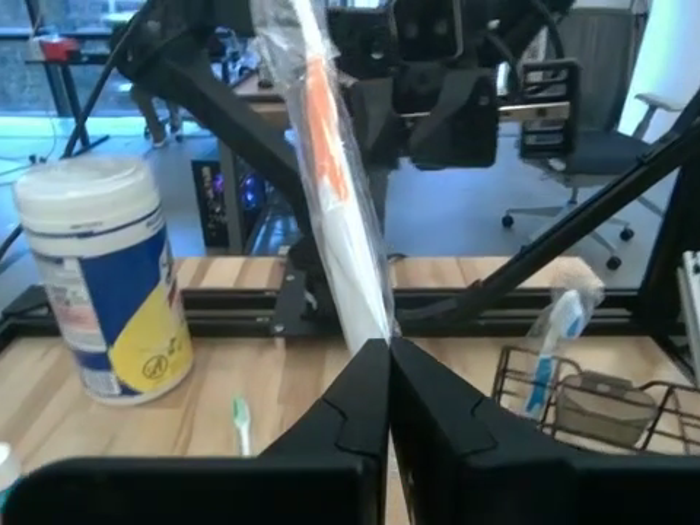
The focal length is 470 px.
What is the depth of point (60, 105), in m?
4.30
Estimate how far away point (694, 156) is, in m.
0.43
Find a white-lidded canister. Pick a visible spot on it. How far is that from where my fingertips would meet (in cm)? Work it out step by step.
Where the fingertips would meet: pixel (391, 349), depth ≈ 11.0 cm
White-lidded canister: pixel (86, 197), depth ≈ 35.0 cm
Ahead = object depth − fingertip depth = 35.0 − 11.0 = 24.0 cm
Right of the fingertips ≈ -20.5 cm
Down from the fingertips ≈ -7.1 cm
Total distance = √(ahead² + right² + down²) = √(24.0² + (-20.5)² + (-7.1)²) = 32.4 cm
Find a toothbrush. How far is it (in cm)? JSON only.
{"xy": [242, 410], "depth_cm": 43.9}
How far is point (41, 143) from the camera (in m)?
4.23
